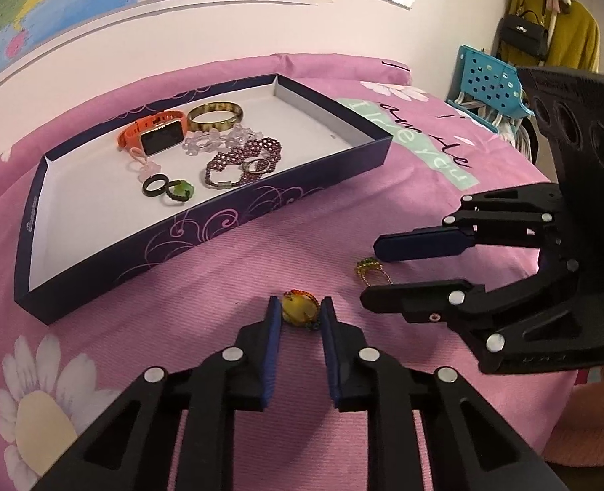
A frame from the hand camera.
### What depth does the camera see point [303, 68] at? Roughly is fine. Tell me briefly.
Close to 34 centimetres.

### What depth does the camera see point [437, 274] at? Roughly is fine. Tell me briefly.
Close to 15 centimetres.

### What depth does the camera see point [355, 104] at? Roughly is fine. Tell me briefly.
Close to 29 centimetres.

